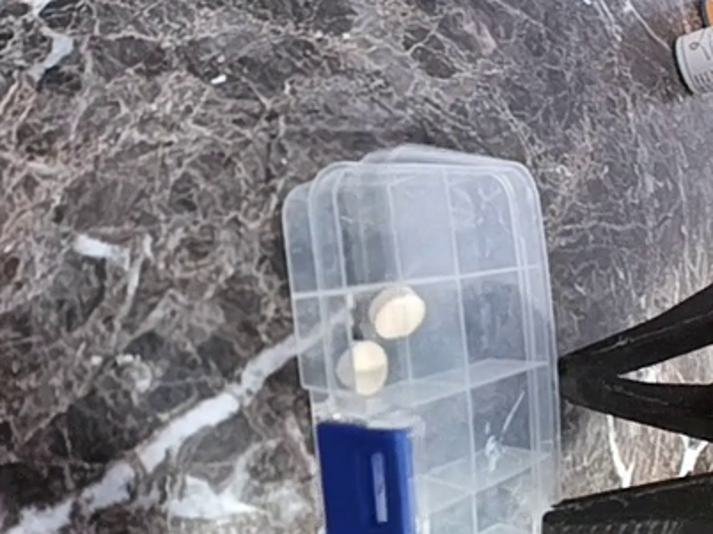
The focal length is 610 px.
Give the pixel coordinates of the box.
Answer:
(470, 256)

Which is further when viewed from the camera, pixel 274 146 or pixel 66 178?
pixel 274 146

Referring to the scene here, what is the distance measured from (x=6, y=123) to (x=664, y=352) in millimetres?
181

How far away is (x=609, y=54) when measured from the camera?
0.772 feet

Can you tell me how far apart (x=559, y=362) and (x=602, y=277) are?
46mm

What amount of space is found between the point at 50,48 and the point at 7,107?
0.015 meters

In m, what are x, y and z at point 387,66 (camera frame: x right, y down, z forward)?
(0.009, -0.053, 0.156)

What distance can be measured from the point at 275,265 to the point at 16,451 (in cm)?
6.6

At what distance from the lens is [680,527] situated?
0.114 metres

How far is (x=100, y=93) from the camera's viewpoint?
0.359 feet

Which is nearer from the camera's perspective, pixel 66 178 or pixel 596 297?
pixel 66 178

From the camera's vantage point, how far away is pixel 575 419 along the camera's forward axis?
195mm

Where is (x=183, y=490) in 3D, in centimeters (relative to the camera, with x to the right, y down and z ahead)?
(-3.4, 4.5, 11.3)

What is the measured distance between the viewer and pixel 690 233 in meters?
0.269

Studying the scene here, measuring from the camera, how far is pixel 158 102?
0.384 feet

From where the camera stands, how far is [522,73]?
193 mm

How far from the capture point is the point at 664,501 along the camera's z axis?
0.120 meters

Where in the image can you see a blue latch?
[368,486]

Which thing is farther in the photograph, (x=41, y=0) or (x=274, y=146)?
(x=274, y=146)
